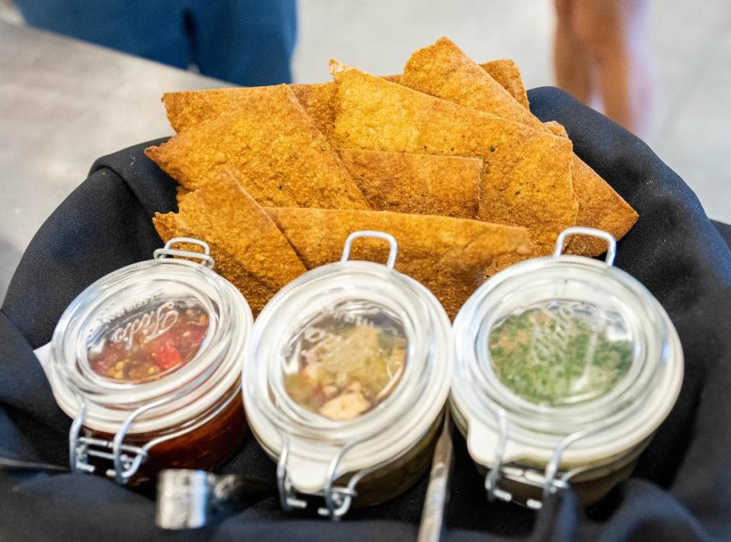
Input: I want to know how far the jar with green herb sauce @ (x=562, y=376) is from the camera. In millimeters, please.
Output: 409 mm
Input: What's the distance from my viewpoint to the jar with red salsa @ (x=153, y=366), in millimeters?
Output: 451 mm
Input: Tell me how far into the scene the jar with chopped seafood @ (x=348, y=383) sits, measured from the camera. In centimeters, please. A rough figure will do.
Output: 42 cm
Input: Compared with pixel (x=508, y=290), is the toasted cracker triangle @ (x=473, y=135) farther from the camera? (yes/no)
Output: yes
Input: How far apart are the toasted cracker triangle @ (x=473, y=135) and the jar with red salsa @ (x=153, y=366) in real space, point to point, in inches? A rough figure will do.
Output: 7 in
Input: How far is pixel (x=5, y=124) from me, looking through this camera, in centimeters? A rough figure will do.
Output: 73 cm
